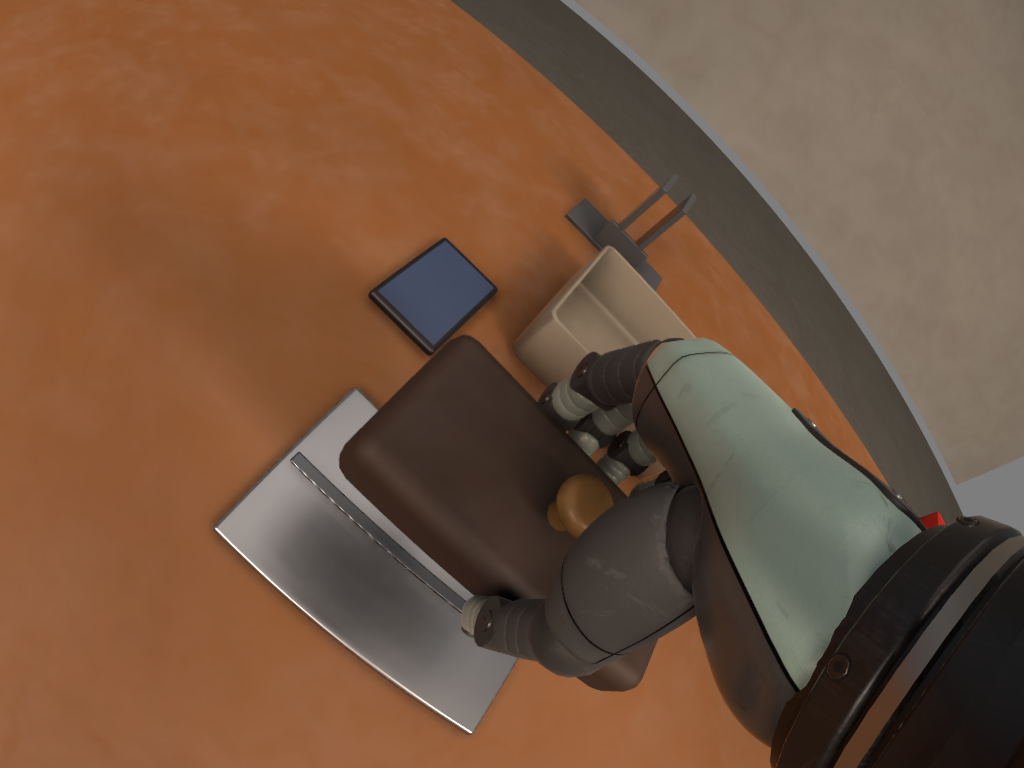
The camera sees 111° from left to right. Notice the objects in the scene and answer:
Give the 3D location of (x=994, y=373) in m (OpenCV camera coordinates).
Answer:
(4.634, -0.101, 3.558)

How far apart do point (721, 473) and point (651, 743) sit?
0.33 meters

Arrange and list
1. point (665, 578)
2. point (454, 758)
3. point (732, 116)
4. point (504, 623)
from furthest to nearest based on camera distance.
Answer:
point (732, 116) → point (454, 758) → point (504, 623) → point (665, 578)

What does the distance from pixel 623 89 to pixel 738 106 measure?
49.20 inches

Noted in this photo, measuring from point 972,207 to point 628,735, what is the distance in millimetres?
4852

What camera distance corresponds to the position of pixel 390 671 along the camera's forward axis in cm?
24.2

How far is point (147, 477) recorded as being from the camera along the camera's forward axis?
0.22 m

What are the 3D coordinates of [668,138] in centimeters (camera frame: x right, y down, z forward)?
(102.8, -161.3, 310.1)

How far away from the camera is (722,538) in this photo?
7.9 centimetres

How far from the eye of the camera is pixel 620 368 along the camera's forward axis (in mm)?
156

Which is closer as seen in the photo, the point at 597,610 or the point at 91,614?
the point at 597,610

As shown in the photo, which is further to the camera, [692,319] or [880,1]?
[880,1]

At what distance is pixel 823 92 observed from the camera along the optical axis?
3.18 meters

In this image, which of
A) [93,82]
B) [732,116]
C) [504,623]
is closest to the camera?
[504,623]

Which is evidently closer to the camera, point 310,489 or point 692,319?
point 310,489

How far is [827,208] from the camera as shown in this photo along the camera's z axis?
3732 millimetres

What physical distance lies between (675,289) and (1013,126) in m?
4.54

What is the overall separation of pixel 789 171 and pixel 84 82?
181.84 inches

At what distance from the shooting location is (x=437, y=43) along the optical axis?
533 millimetres

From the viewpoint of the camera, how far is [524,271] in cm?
43.4

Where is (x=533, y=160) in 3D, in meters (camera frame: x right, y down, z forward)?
(0.023, -0.234, 0.518)

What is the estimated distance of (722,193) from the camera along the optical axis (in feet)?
10.47

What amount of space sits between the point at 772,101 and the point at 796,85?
0.827 feet
